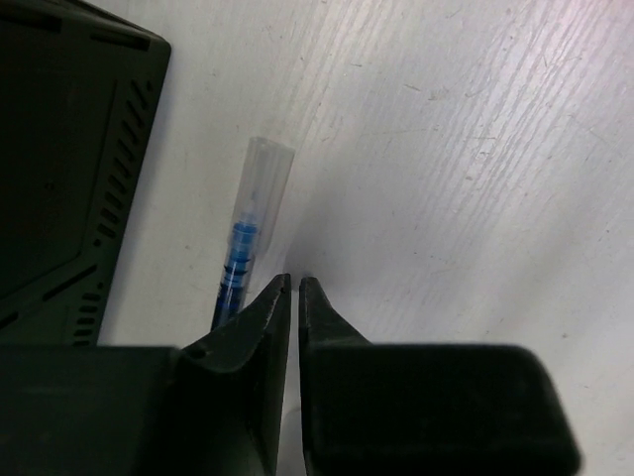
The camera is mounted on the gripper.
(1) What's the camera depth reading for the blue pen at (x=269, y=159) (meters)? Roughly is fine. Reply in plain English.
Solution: Approximately 0.14 meters.
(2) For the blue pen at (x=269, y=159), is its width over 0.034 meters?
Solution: no
